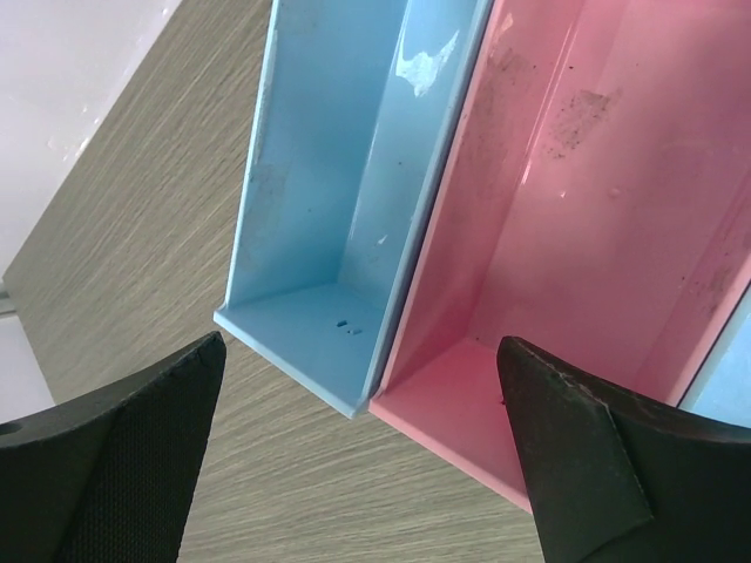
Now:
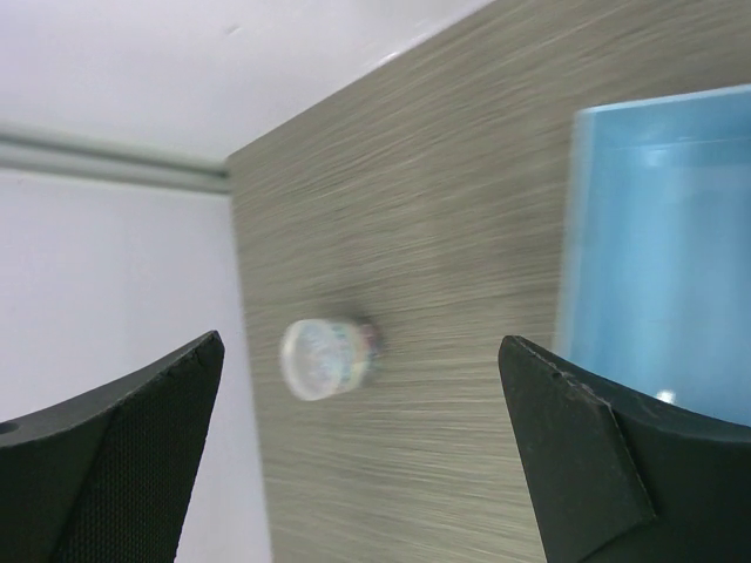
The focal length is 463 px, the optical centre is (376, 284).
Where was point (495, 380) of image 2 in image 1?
[254, 421]
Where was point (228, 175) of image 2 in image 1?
[9, 294]
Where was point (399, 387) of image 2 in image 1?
hidden
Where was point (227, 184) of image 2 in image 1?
[12, 303]
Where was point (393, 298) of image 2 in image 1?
hidden
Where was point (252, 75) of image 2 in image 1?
out of view
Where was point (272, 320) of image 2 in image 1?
hidden
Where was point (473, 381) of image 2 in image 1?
[240, 428]
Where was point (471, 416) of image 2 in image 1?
[251, 462]
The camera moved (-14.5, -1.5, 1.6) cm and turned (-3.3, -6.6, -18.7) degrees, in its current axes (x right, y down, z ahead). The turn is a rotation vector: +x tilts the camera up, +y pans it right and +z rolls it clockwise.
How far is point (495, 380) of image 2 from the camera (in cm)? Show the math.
In image 1: (254, 421)
Lens distortion: small
With the camera's turn undone = (254, 421) rotated by (3.3, 6.6, 18.7) degrees = (278, 354)
Disparity in x = 278 - 495 = -217 px
Pixels from centre = 278 - 376 = -98 px
Depth = (focal length · move right - pixels from centre · move ahead) / disparity = (463 · (-14.5) - (-98) · 1.6) / (-217) = (-6713.5 - (-156.8)) / (-217) = -6556.7 / (-217) = 30.2 cm
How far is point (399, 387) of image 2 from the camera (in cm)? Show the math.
In image 1: hidden, so can't triangulate
Depth by eye ≈ 35.1 cm
